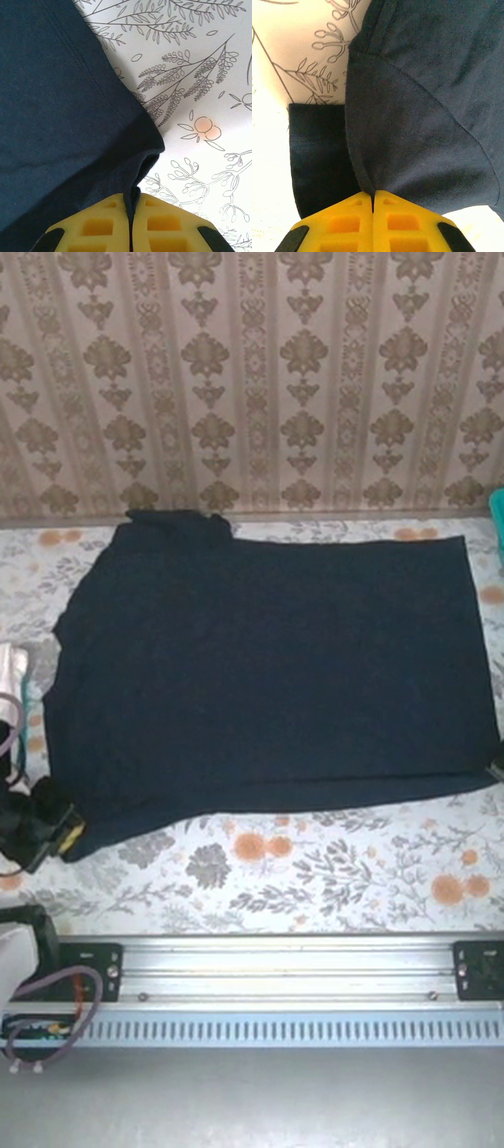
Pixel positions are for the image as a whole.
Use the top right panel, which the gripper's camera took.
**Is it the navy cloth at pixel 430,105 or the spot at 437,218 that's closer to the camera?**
the spot at 437,218

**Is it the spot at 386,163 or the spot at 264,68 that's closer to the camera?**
the spot at 264,68

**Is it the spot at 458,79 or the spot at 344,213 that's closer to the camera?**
the spot at 344,213

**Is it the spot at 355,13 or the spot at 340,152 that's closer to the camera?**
the spot at 355,13

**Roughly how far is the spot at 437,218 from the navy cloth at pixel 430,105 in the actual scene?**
~7.6cm

